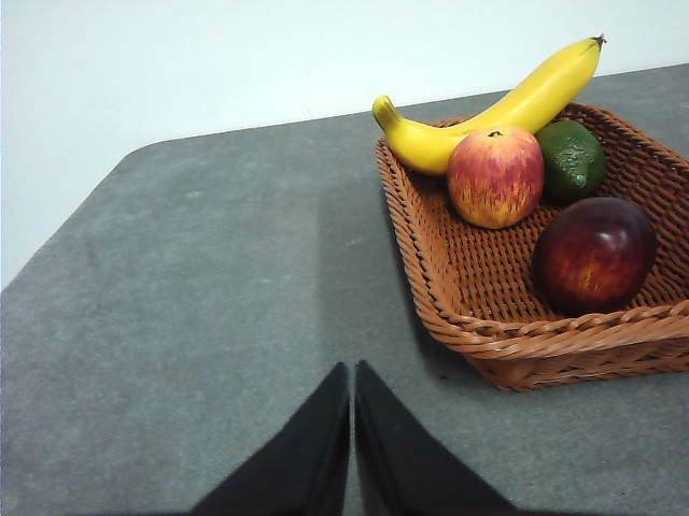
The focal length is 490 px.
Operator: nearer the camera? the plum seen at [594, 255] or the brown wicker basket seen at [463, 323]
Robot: brown wicker basket
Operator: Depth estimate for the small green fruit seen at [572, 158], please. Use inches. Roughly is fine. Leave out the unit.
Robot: 14
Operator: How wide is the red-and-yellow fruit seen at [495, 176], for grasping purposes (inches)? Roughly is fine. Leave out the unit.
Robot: 3
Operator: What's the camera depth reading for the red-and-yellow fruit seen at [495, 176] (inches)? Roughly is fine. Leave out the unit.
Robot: 13
